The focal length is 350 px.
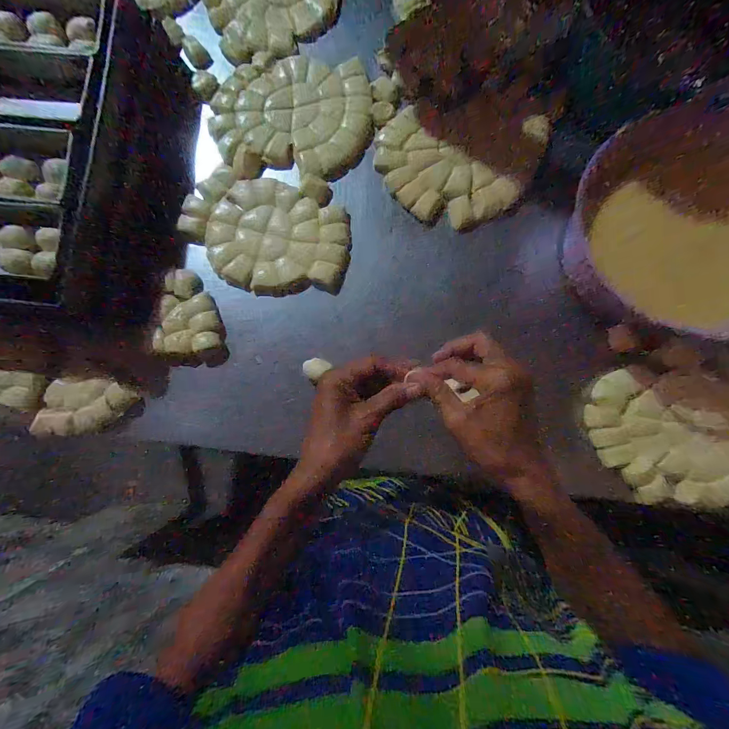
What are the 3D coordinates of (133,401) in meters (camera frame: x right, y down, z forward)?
(-0.322, 0.051, 0.490)

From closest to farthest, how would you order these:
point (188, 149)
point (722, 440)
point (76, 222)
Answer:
point (76, 222), point (722, 440), point (188, 149)

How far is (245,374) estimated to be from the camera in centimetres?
49.7

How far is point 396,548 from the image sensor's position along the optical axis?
13.42 inches

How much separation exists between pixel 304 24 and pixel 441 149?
0.298 m

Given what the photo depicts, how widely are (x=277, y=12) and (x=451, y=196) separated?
0.394 metres

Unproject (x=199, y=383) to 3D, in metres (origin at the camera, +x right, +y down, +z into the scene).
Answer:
(-0.231, 0.027, 0.493)

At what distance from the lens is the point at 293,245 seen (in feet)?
1.688

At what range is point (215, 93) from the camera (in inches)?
20.78

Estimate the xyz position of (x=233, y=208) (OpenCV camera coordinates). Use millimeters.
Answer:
(-194, -230, 520)

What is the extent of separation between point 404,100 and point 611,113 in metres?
0.287

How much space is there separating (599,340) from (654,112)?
29.5 cm

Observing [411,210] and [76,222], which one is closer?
[76,222]

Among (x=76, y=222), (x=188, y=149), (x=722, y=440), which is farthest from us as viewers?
(x=188, y=149)

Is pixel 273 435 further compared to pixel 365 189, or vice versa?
pixel 365 189

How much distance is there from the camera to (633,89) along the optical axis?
1.475ft

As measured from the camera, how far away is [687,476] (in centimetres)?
47.6

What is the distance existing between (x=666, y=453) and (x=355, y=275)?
1.642 feet

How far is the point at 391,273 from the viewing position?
0.522 meters

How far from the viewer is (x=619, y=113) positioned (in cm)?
46.9

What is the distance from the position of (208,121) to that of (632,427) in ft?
2.491

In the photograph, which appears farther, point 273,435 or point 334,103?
point 334,103

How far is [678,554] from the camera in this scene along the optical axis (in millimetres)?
453
